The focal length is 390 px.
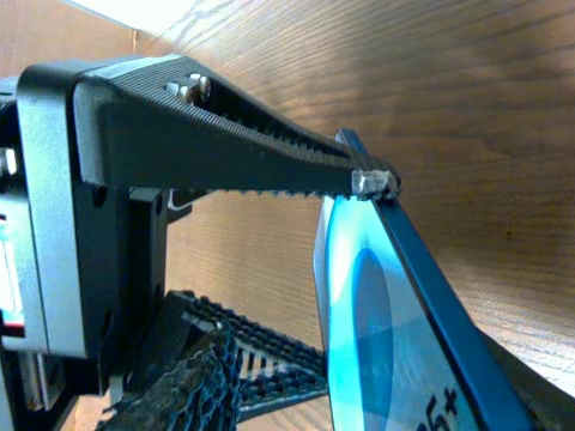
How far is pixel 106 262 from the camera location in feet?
0.332

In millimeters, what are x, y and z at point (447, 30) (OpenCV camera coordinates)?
(89, -103, 208)

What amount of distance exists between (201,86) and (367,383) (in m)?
0.094

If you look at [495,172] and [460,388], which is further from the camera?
[495,172]

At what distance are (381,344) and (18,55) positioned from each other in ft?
2.722

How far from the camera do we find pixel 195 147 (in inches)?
3.18

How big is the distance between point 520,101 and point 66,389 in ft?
0.685

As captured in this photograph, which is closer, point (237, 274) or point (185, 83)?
point (185, 83)

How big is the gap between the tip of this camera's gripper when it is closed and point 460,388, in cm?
3.8

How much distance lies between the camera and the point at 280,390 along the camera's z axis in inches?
5.48

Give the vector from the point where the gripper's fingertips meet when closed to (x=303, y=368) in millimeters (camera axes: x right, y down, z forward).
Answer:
(-2, 23, 52)

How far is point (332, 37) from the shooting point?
0.291 m

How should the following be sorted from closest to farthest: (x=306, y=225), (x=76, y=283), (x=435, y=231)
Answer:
(x=76, y=283) < (x=435, y=231) < (x=306, y=225)

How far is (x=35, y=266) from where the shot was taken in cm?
8.5

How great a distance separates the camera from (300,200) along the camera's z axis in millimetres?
296

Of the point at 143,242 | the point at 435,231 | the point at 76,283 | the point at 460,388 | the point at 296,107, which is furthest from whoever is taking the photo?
the point at 296,107

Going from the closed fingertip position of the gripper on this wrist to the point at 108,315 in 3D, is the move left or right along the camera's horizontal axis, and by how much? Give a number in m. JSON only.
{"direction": "left", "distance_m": 0.058}

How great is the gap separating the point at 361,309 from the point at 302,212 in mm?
180

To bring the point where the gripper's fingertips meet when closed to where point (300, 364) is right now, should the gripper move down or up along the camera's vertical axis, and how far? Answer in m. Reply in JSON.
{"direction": "down", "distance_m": 0.022}

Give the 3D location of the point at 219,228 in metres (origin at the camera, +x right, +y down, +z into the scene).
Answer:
(-0.066, 0.012, 0.394)

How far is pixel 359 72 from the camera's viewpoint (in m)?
0.261

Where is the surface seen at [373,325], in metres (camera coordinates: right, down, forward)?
(0.023, 0.030, 0.104)

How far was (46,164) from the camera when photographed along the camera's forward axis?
7.5 cm

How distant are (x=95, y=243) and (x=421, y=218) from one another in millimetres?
162

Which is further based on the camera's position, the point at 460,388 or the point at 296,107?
the point at 296,107

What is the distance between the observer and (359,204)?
11.7 cm

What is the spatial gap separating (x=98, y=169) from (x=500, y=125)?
0.566ft
